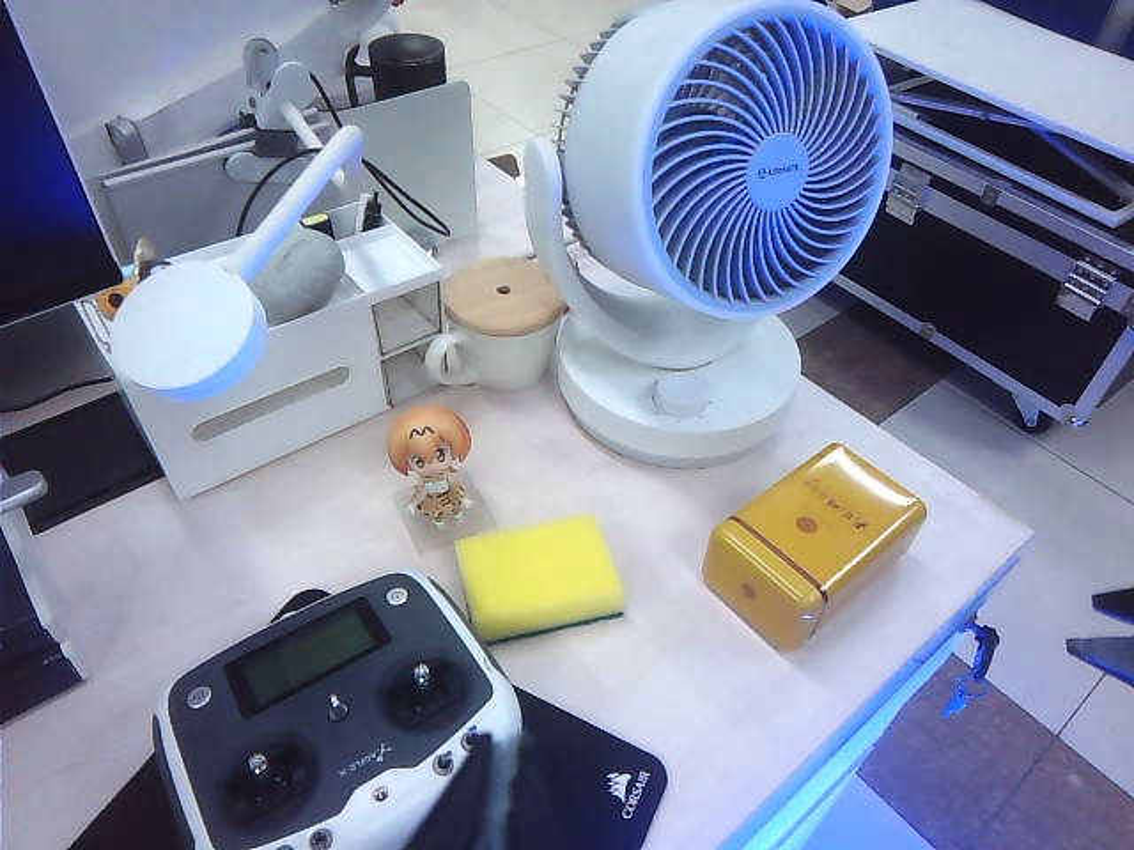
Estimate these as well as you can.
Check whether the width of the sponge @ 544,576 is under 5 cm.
No
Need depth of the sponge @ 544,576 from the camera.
Depth: 53.4 cm.
